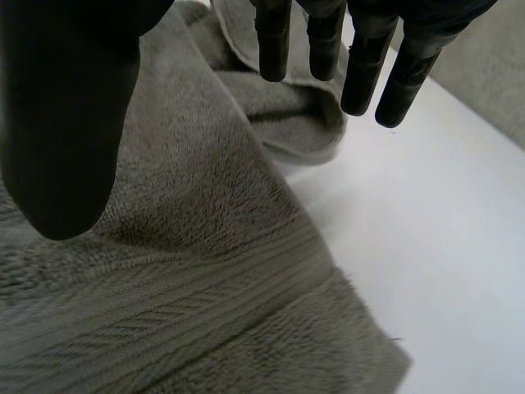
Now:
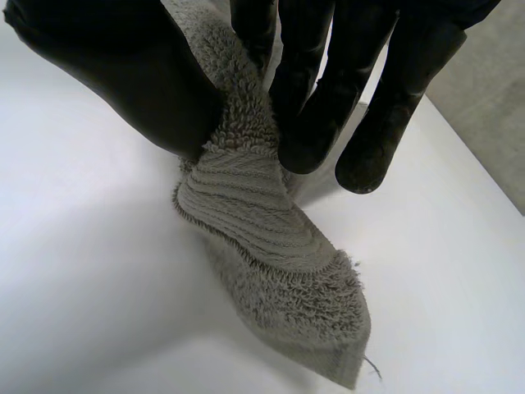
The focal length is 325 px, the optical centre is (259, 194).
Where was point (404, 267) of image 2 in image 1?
[403, 227]
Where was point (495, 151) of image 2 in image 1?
[464, 79]
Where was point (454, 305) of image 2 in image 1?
[464, 251]
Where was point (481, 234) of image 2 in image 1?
[472, 169]
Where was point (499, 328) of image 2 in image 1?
[512, 261]
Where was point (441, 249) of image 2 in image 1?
[436, 196]
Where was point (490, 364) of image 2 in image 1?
[513, 302]
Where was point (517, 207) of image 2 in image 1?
[499, 130]
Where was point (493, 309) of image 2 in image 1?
[502, 244]
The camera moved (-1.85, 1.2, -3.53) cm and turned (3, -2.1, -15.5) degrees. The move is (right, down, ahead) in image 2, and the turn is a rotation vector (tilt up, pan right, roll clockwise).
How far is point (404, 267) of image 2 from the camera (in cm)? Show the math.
In image 1: (403, 227)
Lens distortion: small
With the camera's turn undone = (403, 227) rotated by (-3, 2.1, 15.5) degrees = (402, 285)
Shift in y = 285 − 267 = 18 px
Pixels from centre = 285 − 194 = 91 px
Depth = (focal length × move down − pixels from centre × move ahead) ÷ shift = (325 × 1.2 − 91 × (-3.53)) ÷ 18 = (390 − (-321.23)) ÷ 18 = 711.23 ÷ 18 = 39.5 cm
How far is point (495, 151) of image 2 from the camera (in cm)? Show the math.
In image 1: (464, 79)
Lens distortion: small
With the camera's turn undone = (464, 79) rotated by (-3, 2.1, 15.5) degrees = (500, 156)
Shift in x = 500 − 495 = 5 px, too small to triangulate
Depth ≈ 57.5 cm
